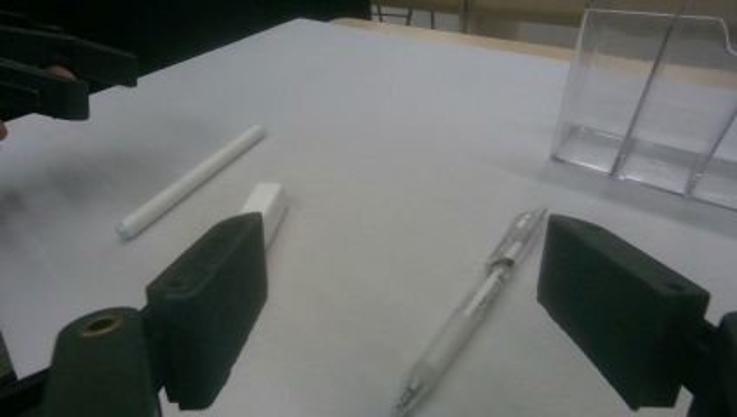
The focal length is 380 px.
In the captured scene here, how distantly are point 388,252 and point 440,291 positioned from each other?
39mm

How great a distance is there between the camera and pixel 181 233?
25.3 centimetres

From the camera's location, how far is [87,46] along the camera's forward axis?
0.266 m

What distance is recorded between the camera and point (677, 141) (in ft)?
0.750

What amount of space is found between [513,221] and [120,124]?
394 mm

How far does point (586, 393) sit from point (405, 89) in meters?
0.315

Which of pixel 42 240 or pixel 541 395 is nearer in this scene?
pixel 541 395

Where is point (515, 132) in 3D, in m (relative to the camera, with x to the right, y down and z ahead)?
(0.120, -0.062, 0.307)

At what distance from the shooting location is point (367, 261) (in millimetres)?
218

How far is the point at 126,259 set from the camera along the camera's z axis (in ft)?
0.784

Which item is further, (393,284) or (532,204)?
(532,204)

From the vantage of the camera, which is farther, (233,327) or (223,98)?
(223,98)

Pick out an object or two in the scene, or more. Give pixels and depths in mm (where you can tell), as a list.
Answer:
- pencil (473, 308): 182 mm
- eraser (265, 209)

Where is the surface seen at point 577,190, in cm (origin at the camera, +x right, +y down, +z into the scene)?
(13.7, -1.2, 24.6)

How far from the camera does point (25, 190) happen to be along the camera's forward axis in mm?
312

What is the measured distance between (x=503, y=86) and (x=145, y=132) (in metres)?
0.357

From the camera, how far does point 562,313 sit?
8.8 cm

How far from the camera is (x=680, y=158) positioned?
0.805 feet
